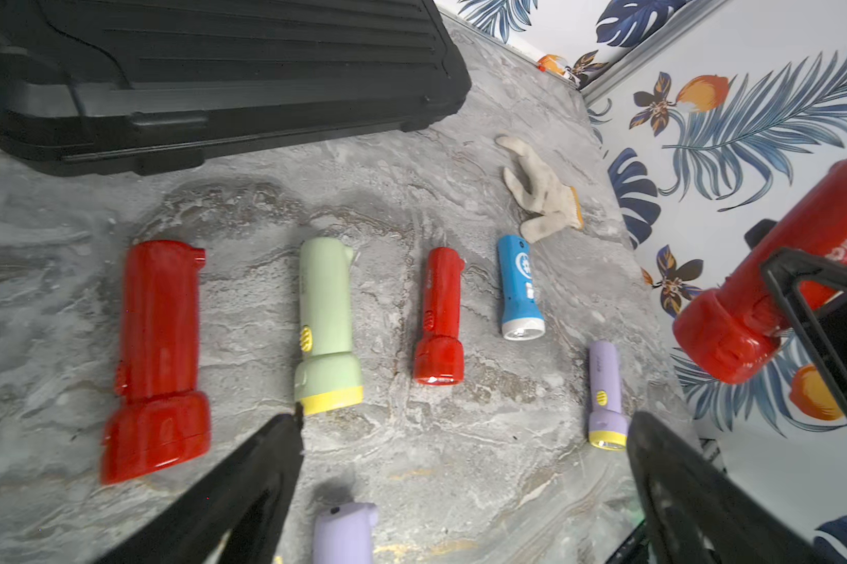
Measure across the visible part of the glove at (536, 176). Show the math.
Actual span ≈ 13.2 cm
Edges: (526, 143), (554, 231)
Apparent span = √((554 - 526)² + (231 - 143)²) = 92 px
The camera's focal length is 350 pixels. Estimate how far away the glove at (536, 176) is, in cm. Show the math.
Distance from the camera = focal length × actual span / apparent span = 350 × 13.2 / 92 = 50.2 cm
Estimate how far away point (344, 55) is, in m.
0.292
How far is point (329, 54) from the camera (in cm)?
28.3
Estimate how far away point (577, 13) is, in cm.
66.9
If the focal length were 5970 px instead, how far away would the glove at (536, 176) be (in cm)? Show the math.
Distance from the camera = focal length × actual span / apparent span = 5970 × 13.2 / 92 = 856.6 cm
